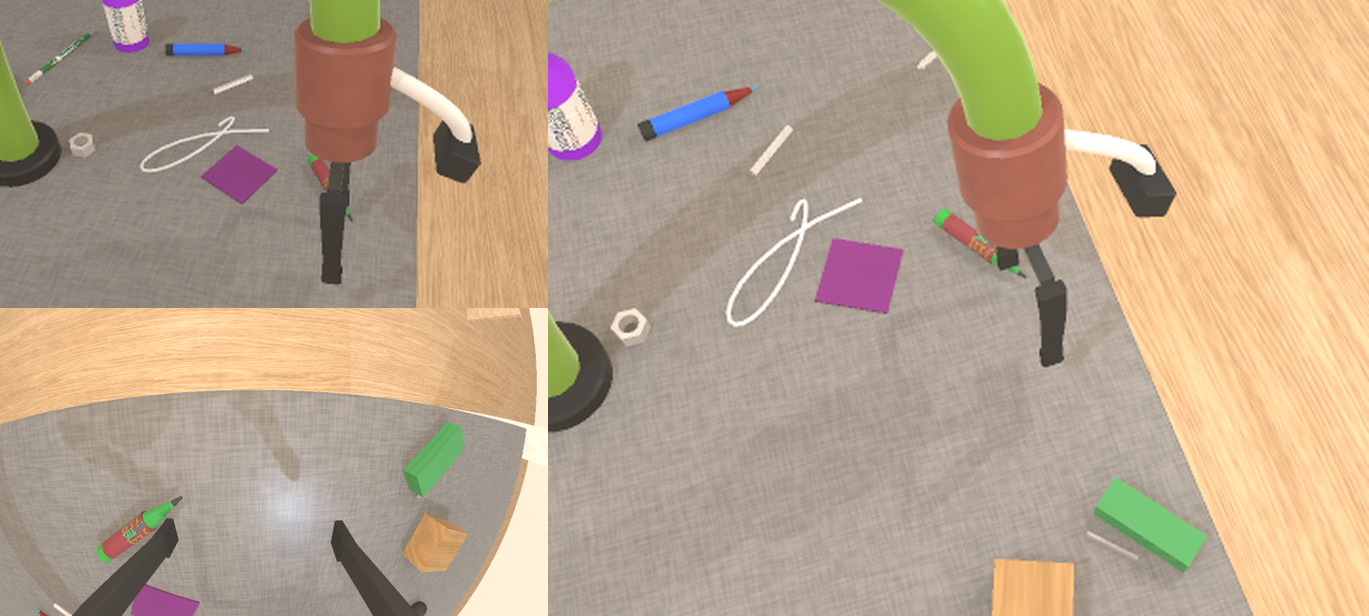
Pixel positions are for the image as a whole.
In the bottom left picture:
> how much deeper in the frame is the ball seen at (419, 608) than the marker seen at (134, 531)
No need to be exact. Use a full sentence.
The camera's distance to the ball seen at (419, 608) is greater than its distance to the marker seen at (134, 531) by 132 millimeters.
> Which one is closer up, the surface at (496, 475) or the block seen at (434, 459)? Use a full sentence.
In the depth comparison of the surface at (496, 475) and the block seen at (434, 459), the closer one is the block seen at (434, 459).
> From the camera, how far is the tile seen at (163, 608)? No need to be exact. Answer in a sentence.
The distance between the camera and the tile seen at (163, 608) comes out to 174 millimeters.
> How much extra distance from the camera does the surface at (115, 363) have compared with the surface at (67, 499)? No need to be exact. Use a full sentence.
Subtracting the depth of the surface at (67, 499) from that of the surface at (115, 363) gives 611 millimeters.
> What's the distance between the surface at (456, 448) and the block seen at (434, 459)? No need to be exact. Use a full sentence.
The distance of the surface at (456, 448) from the block seen at (434, 459) is about 40 millimeters.
